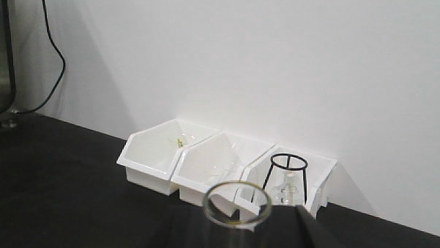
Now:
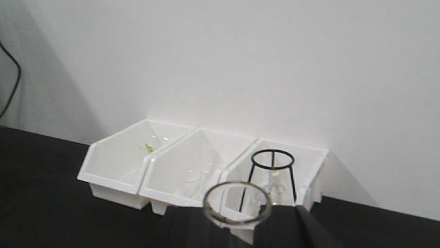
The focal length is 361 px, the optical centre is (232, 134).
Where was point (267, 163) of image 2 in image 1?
[284, 165]
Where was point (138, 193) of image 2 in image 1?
[169, 179]
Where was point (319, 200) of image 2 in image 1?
[325, 205]
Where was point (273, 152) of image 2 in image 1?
[289, 156]
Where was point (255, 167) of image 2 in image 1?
[274, 167]
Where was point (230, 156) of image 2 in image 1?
[249, 159]
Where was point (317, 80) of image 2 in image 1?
[333, 99]
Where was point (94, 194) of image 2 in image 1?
[127, 179]
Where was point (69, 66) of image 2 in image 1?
[112, 66]
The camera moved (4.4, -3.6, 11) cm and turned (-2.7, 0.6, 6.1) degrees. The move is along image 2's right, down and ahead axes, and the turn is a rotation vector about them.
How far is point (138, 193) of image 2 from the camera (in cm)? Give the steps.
Match in image 1: (169, 179)
Lens distortion: small
Without the rotation = (169, 179) rotated by (2.7, -0.6, -6.1) degrees = (170, 169)
Disparity in x = 170 − 138 = 32 px
Pixels from centre = 170 − 232 = -62 px
Depth = (focal length × move right − pixels from centre × move ahead) ÷ disparity = (361 × 4.4 − (-62) × 11) ÷ 32 = (1588.4 − (-682)) ÷ 32 = 2270.4 ÷ 32 = 71.0 cm
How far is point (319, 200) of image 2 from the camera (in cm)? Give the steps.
Match in image 1: (325, 205)
Lens distortion: small
Without the rotation = (325, 205) rotated by (2.7, -0.6, -6.1) degrees = (326, 177)
Disparity in y = 177 − 200 = -23 px
Pixels from centre = 177 − 134 = 43 px
Depth = (focal length × move down − pixels from centre × move ahead) ÷ disparity = (361 × (-3.6) − 43 × 11) ÷ (-23) = (-1299.6 − 473) ÷ (-23) = -1772.6 ÷ (-23) = 77.1 cm
